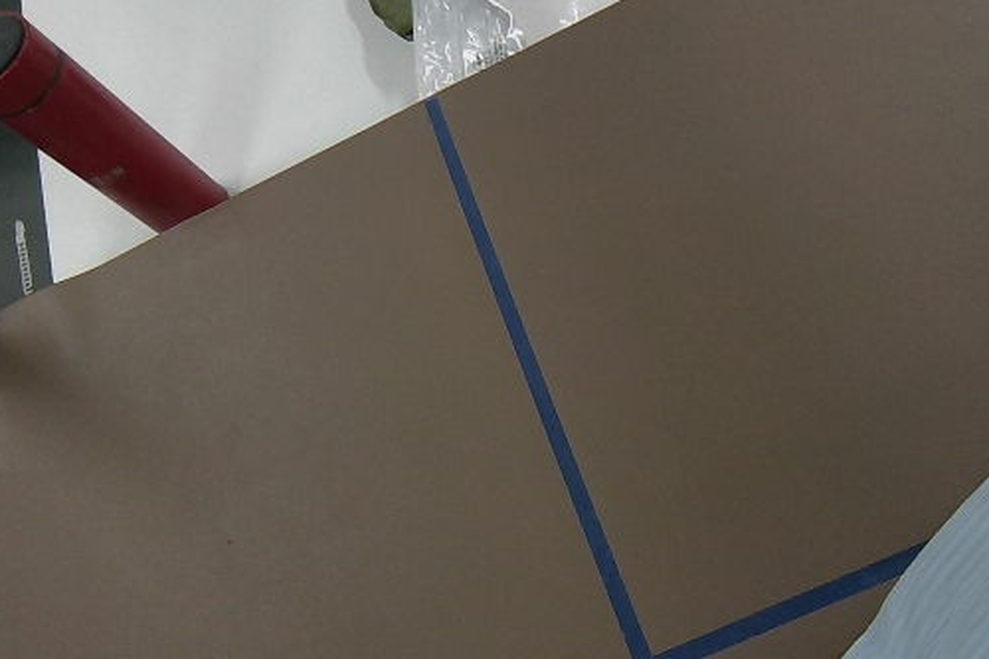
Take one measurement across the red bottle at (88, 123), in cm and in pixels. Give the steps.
Actual size ≈ 6.1 cm
Opposite edges: (57, 161), (113, 95)
Apparent size = √((113 - 57)² + (161 - 95)²) = 87 px
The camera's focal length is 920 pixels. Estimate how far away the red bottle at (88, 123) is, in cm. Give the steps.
Distance from the camera = focal length × actual size / apparent size = 920 × 6.1 / 87 = 64.5 cm
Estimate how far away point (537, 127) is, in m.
0.60
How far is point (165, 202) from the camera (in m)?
0.72
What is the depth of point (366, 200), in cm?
61.9
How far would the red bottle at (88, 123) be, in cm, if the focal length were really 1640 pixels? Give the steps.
Distance from the camera = focal length × actual size / apparent size = 1640 × 6.1 / 87 = 115.0 cm
